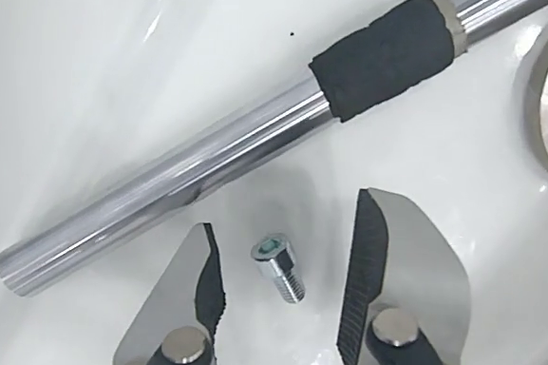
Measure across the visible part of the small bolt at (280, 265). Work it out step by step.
True size ~ 2.5 cm
Edges: (263, 238), (302, 299)
Size in pixels = sqrt((302 - 263)**2 + (299 - 238)**2) = 72 px
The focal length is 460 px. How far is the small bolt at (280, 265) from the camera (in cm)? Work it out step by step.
Distance = focal length * true size / size in pixels = 460 * 2.5 / 72 = 16.0 cm
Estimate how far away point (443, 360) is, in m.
0.083
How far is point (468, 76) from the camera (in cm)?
13.7
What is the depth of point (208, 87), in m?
0.135
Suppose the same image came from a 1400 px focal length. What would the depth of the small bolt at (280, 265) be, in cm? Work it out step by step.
Distance = focal length * true size / size in pixels = 1400 * 2.5 / 72 = 48.6 cm
